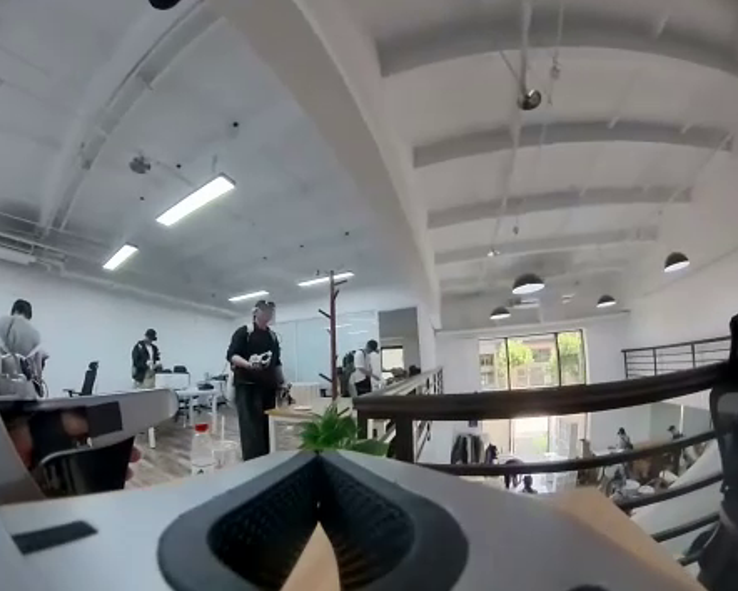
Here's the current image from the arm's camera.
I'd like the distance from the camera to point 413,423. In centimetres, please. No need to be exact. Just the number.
79
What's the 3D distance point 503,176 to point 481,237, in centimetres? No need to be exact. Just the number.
180
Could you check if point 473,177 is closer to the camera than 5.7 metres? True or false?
true
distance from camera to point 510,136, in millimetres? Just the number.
3067
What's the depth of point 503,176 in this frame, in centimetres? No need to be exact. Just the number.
380
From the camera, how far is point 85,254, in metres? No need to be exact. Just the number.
3.28
